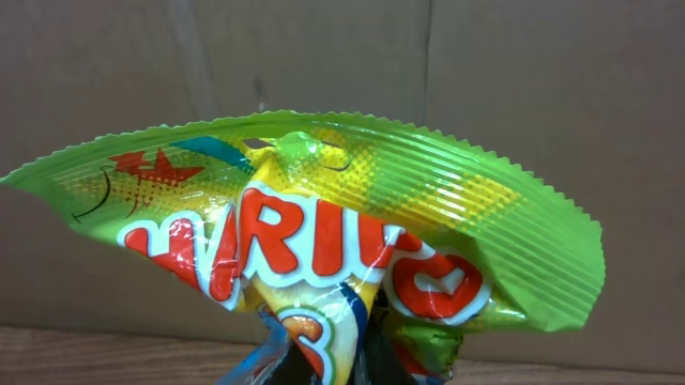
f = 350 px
The nearer to the camera, of the lime-green sweet packet located at (321, 214) and the brown cardboard wall located at (534, 87), is the lime-green sweet packet.
Between the surface at (529, 366) and the surface at (78, 357), the one lying at greater depth is the surface at (78, 357).
The surface at (96, 43) lies at roughly 21.0 cm from the camera.
In the real scene, the lime-green sweet packet located at (321, 214) and the brown cardboard wall located at (534, 87) are separated by 17.4 cm, point to point.
Looking at the surface at (91, 306) and the surface at (316, 253), the camera sits closer to the surface at (316, 253).
In the real scene, the surface at (529, 366) and the surface at (96, 43) are separated by 39.3 cm, point to point.
